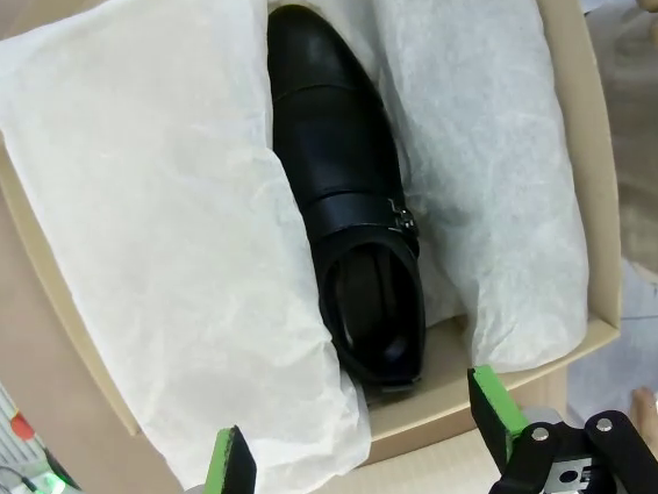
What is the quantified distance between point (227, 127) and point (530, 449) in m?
0.181

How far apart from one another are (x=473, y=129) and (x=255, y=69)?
124mm

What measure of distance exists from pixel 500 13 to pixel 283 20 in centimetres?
12.8

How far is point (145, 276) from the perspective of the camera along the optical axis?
7.91 inches

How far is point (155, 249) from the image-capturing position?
0.199m

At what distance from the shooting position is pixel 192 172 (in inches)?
7.62

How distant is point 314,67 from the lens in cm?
22.8

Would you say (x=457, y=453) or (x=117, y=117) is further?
(x=457, y=453)

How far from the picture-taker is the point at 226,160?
7.69 inches

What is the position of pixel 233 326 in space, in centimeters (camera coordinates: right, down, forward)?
(-4.9, 4.0, 20.6)

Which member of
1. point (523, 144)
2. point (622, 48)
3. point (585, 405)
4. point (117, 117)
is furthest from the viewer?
point (585, 405)

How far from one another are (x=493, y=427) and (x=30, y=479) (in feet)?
2.859

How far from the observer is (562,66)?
0.216 metres

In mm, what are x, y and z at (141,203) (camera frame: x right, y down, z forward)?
(-93, -23, 194)

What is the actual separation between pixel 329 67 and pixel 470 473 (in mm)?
381

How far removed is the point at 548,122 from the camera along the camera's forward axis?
0.741ft

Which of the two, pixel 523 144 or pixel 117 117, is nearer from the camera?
pixel 117 117

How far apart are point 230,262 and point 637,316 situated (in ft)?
5.882

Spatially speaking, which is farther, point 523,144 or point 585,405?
point 585,405

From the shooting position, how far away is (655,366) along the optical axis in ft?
4.924

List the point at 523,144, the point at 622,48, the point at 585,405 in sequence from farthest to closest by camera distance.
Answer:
the point at 585,405, the point at 622,48, the point at 523,144

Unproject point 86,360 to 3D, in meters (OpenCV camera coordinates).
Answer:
(-0.236, 0.107, 0.351)

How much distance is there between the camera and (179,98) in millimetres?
188
